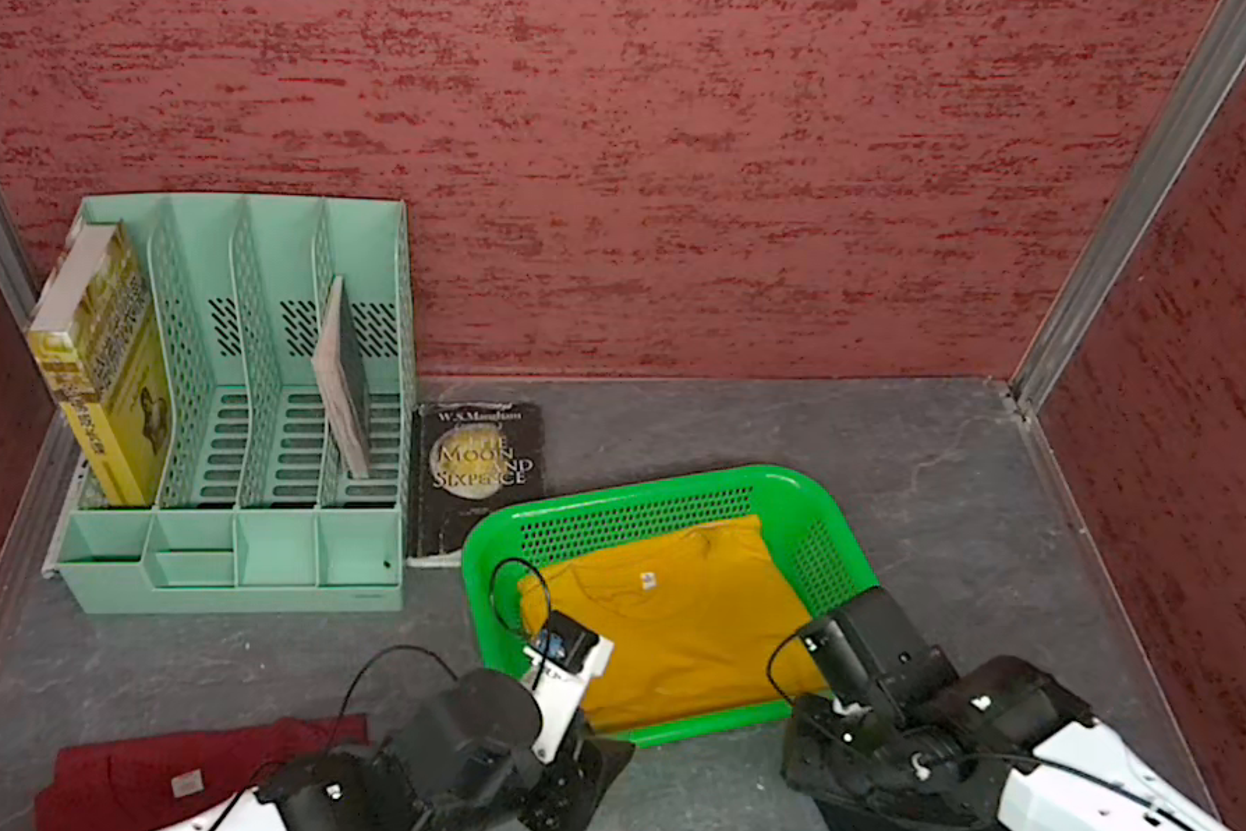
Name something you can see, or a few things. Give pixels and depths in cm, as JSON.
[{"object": "yellow book", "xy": [96, 350], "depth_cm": 94.6}, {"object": "thin grey book", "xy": [337, 359], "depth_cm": 99.7}, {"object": "mint green desk organizer", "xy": [282, 326], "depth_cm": 115.3}]
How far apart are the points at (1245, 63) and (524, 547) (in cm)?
79.6
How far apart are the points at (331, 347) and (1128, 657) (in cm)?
88.9
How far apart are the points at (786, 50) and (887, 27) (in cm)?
8.9
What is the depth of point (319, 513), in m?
1.000
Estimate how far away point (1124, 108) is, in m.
0.986
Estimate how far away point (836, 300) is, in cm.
118.2
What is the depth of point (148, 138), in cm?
101.7
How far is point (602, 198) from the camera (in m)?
1.071
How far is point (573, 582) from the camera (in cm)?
101.5
